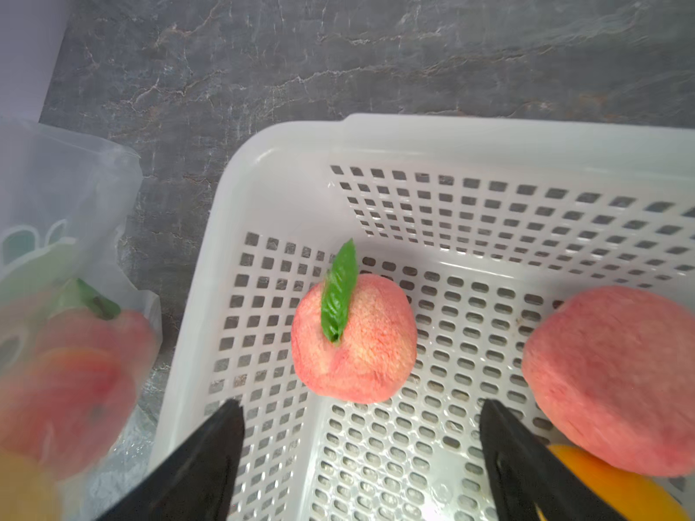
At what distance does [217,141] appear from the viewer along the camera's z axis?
0.951 feet

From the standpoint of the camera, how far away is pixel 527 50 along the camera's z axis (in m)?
0.197

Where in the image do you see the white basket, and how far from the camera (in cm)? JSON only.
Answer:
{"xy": [437, 130], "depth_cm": 10.8}

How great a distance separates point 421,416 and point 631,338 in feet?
0.410

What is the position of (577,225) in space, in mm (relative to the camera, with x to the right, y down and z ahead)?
(99, -14, 121)

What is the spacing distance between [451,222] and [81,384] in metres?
0.242

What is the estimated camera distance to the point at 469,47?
0.695 ft

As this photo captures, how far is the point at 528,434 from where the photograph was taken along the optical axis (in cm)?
7.4

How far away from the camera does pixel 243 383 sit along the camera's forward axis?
16.9 centimetres

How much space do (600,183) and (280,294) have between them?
0.514ft

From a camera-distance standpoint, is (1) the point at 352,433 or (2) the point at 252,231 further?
(1) the point at 352,433

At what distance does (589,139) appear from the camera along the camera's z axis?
91 mm

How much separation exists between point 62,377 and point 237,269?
0.136m

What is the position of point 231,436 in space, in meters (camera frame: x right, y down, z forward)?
(-0.036, 0.051, 0.093)

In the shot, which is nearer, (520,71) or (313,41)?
(520,71)

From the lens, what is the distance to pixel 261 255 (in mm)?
162

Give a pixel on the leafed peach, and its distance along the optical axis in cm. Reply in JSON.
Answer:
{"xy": [360, 347], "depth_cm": 14.5}

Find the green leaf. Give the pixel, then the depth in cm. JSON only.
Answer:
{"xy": [339, 293], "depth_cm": 15.1}

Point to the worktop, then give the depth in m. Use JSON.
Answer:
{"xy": [346, 58], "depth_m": 0.248}

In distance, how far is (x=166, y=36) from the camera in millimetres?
333

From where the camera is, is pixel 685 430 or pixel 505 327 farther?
pixel 505 327
